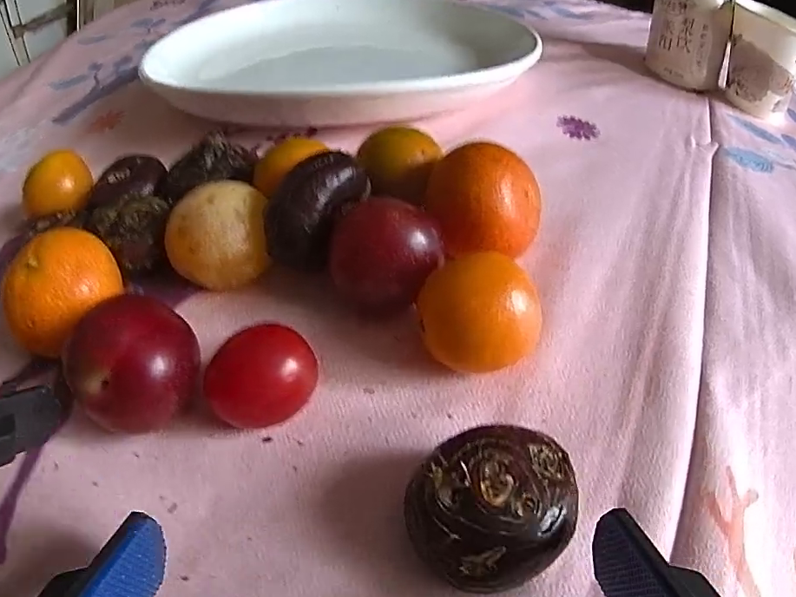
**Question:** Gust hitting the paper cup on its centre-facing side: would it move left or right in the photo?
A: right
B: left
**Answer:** A

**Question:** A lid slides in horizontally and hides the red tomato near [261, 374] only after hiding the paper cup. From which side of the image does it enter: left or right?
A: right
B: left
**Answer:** A

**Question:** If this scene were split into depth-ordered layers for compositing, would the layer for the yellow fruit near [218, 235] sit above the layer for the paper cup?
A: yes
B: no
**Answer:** A

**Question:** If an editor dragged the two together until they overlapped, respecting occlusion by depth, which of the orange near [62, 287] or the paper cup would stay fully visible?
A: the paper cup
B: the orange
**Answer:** B

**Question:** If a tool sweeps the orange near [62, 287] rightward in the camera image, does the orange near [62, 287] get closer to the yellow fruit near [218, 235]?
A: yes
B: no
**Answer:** A

